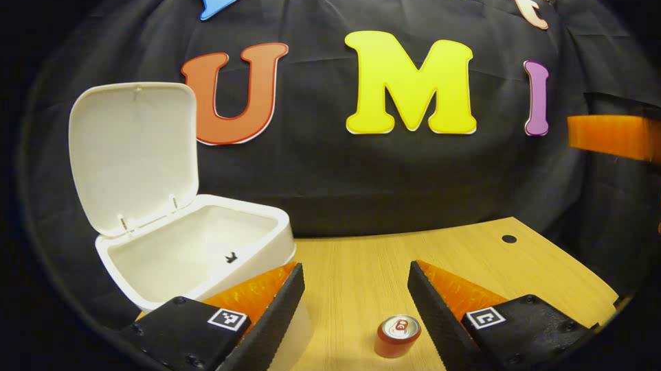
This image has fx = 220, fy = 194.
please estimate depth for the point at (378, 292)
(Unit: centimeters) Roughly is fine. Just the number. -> 39
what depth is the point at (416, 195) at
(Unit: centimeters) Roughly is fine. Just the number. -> 54
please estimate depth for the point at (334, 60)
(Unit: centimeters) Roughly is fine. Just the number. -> 43
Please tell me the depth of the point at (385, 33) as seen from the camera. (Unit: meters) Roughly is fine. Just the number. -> 0.40
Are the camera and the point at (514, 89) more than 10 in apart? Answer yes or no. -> yes
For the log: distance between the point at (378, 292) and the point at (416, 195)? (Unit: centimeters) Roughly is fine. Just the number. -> 29
